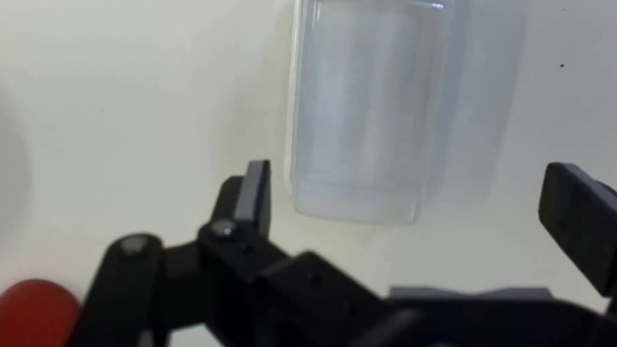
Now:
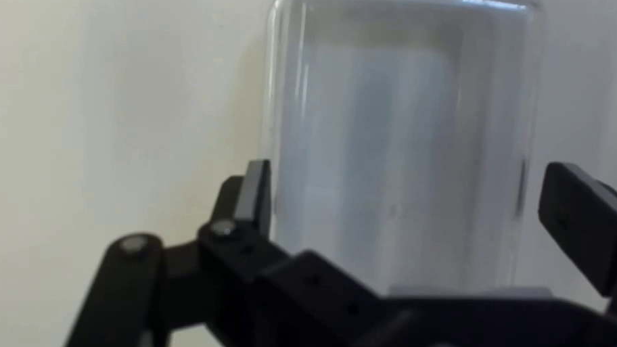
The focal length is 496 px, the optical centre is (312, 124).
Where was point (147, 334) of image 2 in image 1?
on the gripper
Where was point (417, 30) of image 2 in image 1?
[394, 3]
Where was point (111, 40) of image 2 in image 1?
[190, 5]
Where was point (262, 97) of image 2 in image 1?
[290, 46]
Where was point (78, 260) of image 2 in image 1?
[169, 150]
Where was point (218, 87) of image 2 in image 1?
[261, 39]
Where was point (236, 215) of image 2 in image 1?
on the gripper
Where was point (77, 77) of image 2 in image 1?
[168, 30]
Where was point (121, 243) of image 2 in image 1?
on the gripper
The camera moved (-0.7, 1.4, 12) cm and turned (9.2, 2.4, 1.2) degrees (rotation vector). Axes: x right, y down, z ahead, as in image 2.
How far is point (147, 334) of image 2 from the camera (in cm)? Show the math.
Match in image 1: it moves with the camera, so can't triangulate
Depth by eye ~ 8.6 cm
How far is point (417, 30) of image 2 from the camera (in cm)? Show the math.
Match in image 1: (394, 3)
Lens distortion: small
Corrected for the turn = (394, 3) rotated by (-9.2, -2.4, -1.2) degrees = (369, 84)
Parallax in y = 84 - 30 = 54 px
Pixels from centre = 84 - 124 = -40 px
Depth = (focal length * move down - pixels from centre * move ahead) / parallax = (496 * 1.4 - (-40) * 12) / 54 = (694.4 - (-480)) / 54 = 1174.4 / 54 = 21.7 cm
